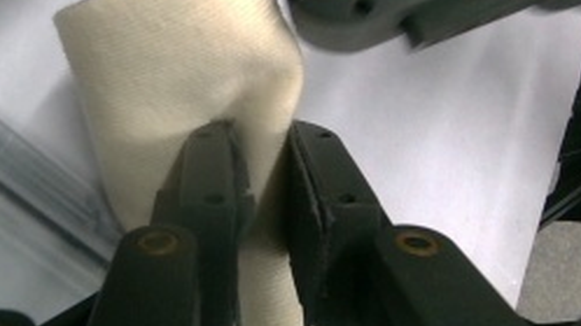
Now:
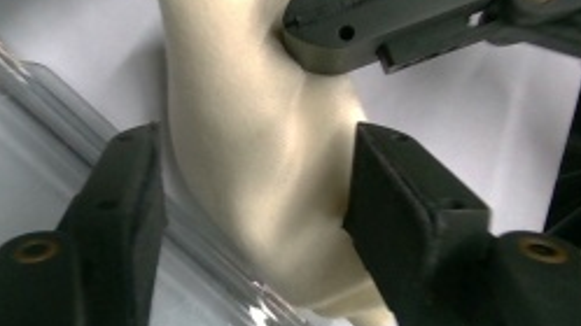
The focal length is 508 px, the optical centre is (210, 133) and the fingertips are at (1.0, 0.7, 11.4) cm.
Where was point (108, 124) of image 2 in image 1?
[38, 153]
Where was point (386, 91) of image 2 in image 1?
[379, 85]
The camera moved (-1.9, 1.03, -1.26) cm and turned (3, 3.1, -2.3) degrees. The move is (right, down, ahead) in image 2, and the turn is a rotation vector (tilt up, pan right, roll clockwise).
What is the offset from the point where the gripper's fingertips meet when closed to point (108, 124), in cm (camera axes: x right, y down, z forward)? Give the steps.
Same point in image 1: (38, 153)
Lens distortion: small
With the camera's turn undone = (38, 153) rotated by (-3, -3.1, 2.3) degrees = (5, 173)
Disparity in x = 5 − 108 = -103 px
Pixels from centre = 5 − 210 = -205 px
Depth = (focal length × move right − pixels from centre × move ahead) / disparity = (508 × (-1.9) − (-205) × (-1.26)) / (-103) = (-965.2 − 258.3) / (-103) = -1223.5 / (-103) = 11.9 cm
Right of the camera = (x − centre x) × depth / focal length = (108 − 210) × 11.9 / 508 = -2.4 cm
Down from the camera = (y − centre y) × depth / focal length = (124 − 133) × 11.9 / 508 = -0.2 cm
From the fingertips = (right, down, depth) − fingertips = (-2.4, -0.2, 11.9) − (1.0, 0.7, 11.4) = (-3.4, -0.9, 0.5) cm
Would closing now pinch that exact spot? maybe
